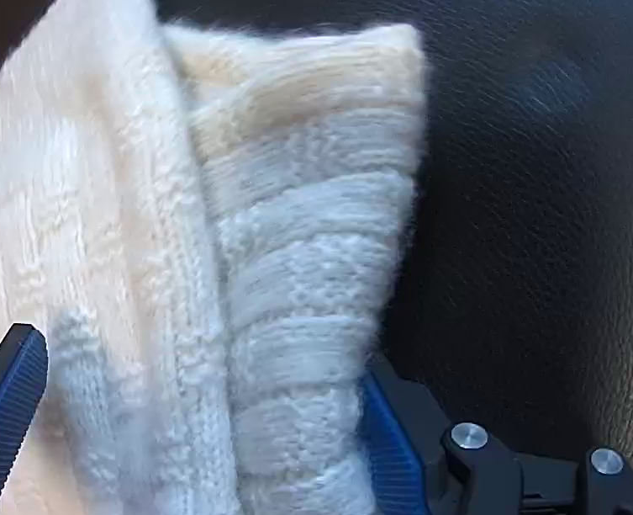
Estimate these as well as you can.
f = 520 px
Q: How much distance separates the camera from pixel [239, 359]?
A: 4.1 inches
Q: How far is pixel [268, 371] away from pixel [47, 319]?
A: 2.5 inches
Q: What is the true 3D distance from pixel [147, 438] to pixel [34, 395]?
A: 1.1 inches
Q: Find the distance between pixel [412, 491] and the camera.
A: 3.1 inches
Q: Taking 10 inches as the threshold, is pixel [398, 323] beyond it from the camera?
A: nope
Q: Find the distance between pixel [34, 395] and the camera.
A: 4.0 inches
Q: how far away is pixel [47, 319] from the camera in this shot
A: 4.7 inches
